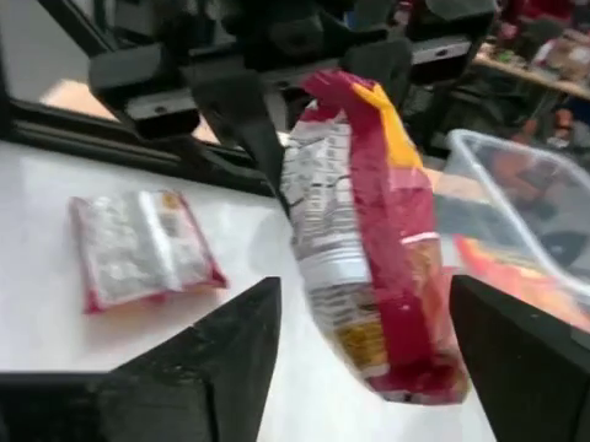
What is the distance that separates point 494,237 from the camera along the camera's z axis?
34.7cm

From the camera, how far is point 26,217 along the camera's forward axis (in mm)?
384

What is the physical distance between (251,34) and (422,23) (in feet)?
0.252

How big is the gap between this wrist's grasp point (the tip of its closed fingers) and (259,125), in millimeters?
97

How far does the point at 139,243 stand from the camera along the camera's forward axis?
0.340 meters

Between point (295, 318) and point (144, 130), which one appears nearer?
point (144, 130)

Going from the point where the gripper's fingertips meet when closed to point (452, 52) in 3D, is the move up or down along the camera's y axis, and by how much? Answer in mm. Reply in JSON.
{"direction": "up", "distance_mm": 103}

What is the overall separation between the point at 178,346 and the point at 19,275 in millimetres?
338

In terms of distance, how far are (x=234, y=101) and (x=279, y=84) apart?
31 mm

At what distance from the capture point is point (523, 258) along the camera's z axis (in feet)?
0.993

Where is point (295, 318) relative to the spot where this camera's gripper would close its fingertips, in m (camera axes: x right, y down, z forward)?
(-0.018, 0.073, 0.266)

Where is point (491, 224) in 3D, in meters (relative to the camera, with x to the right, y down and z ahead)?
(0.181, 0.003, 0.353)

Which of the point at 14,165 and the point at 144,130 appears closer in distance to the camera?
the point at 144,130

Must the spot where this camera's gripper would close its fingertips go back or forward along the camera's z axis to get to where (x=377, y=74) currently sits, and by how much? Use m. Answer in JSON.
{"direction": "forward", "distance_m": 0.061}

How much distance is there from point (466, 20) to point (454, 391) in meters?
0.158

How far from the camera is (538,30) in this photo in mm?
2946

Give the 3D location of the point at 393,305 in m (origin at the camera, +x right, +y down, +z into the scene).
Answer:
(0.024, 0.020, 0.093)

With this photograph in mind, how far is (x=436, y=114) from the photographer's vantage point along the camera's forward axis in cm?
264.5

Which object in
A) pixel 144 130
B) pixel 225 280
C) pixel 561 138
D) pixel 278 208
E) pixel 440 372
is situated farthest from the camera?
pixel 561 138

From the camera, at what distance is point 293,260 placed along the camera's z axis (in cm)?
43.3

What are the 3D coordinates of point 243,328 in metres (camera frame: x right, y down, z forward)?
(-0.009, 0.020, 0.074)

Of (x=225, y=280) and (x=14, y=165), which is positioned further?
(x=14, y=165)

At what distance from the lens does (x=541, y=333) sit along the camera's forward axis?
0.067 meters

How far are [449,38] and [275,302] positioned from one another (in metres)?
0.159

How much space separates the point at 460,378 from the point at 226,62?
15.1 cm

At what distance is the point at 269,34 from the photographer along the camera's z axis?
17.5 centimetres

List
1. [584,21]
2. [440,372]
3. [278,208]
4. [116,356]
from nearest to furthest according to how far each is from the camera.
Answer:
[440,372], [116,356], [278,208], [584,21]
